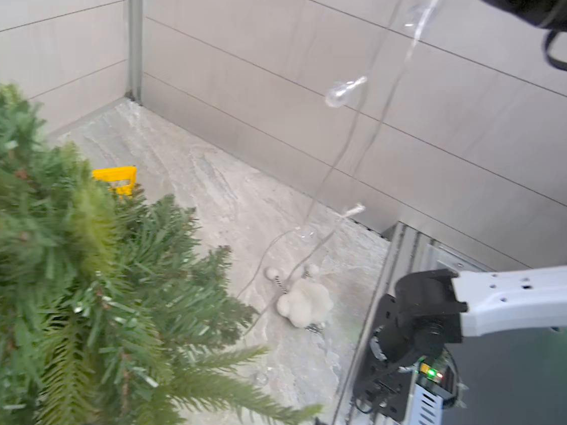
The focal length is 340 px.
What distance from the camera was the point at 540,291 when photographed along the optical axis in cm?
44.0

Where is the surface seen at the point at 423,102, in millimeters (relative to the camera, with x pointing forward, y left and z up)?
(678, -232, 176)

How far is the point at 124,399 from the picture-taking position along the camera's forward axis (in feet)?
0.467

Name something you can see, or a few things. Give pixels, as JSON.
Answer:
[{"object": "string lights", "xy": [340, 92]}]

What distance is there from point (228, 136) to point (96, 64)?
342 millimetres

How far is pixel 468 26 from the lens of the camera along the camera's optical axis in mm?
608

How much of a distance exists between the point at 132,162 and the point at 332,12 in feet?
1.494

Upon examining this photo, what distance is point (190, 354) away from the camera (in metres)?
0.192

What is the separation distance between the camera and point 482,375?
0.591 m

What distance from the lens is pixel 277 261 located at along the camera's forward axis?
61.7 cm

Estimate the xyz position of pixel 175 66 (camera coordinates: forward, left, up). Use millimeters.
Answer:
(808, 267, 330)

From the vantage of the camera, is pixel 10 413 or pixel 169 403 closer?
pixel 10 413

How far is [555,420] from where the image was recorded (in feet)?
1.907

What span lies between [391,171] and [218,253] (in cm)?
56.5

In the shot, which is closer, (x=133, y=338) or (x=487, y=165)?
(x=133, y=338)

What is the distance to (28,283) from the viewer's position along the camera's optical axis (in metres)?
0.122

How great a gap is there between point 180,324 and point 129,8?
0.803m

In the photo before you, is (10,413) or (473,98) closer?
(10,413)
